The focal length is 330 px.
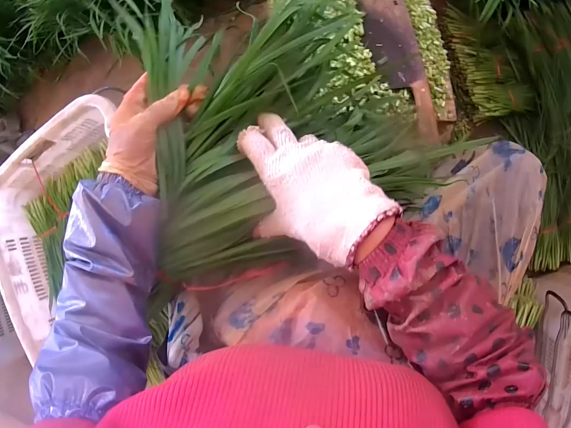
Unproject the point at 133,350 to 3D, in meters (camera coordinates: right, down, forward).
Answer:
(-0.148, 0.132, 0.280)

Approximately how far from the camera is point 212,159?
0.334m

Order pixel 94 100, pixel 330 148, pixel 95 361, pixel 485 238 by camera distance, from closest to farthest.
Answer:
1. pixel 95 361
2. pixel 330 148
3. pixel 485 238
4. pixel 94 100

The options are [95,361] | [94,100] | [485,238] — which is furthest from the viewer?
[94,100]

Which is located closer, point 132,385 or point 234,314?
point 132,385

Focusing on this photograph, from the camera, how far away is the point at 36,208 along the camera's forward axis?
68.4cm

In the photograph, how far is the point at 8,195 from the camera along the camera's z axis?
63.6 cm

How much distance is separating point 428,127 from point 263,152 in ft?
1.084

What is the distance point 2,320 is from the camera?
75.3 centimetres

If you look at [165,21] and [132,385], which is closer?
[132,385]

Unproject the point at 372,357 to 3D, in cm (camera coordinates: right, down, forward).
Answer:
(7.7, 12.1, 25.9)

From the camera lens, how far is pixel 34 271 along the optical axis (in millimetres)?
663

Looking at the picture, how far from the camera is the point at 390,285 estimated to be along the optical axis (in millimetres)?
232

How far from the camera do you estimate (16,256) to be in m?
0.607

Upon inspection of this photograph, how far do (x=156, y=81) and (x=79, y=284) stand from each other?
0.218 m

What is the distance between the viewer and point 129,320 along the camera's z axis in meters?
0.281

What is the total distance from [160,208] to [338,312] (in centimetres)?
19.4

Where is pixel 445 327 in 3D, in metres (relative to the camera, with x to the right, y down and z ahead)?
(0.128, 0.085, 0.228)

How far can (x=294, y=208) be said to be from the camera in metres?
0.283

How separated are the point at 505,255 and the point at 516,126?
24.16 inches

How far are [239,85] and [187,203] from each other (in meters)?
0.132

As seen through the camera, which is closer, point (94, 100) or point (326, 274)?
point (326, 274)

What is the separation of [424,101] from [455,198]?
21.0 centimetres
